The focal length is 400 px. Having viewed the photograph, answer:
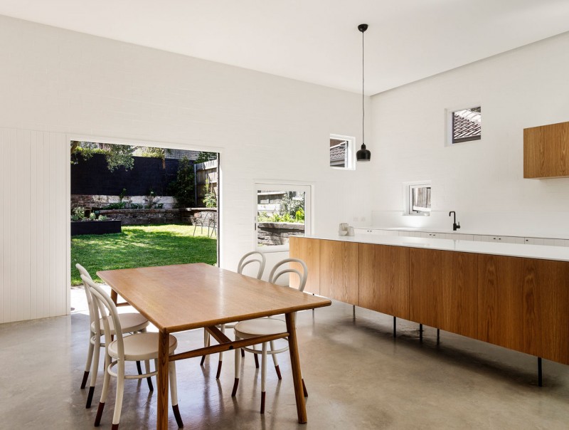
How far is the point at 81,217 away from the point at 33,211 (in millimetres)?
4122

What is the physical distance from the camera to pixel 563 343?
2504 millimetres

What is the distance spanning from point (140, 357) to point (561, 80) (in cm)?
552

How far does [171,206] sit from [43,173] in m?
5.10

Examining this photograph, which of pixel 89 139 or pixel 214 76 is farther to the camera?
pixel 214 76

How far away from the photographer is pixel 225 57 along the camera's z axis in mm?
5477

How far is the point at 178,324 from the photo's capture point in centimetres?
172

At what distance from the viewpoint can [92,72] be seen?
15.6 ft

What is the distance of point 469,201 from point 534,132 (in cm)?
141

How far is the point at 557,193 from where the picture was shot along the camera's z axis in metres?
4.91

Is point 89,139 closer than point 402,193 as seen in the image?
Yes

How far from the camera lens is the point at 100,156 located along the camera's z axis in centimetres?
834

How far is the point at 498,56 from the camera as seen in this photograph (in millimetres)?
5512

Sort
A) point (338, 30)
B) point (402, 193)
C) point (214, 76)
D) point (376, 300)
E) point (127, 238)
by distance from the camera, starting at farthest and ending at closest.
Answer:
point (127, 238) > point (402, 193) > point (214, 76) > point (338, 30) > point (376, 300)

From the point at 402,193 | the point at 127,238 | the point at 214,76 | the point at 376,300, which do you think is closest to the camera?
the point at 376,300

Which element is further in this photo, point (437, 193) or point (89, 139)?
point (437, 193)

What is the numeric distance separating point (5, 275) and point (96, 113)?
2063mm

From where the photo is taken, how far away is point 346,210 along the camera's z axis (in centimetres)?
710

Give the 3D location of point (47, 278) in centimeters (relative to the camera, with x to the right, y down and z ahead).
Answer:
(-267, 72, 452)

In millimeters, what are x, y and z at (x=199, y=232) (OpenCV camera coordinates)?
(-2097, 430, 9891)

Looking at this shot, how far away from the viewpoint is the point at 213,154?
9.69m

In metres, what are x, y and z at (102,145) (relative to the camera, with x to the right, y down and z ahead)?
(-3.88, -1.48, 8.57)

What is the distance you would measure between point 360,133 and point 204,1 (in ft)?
13.2
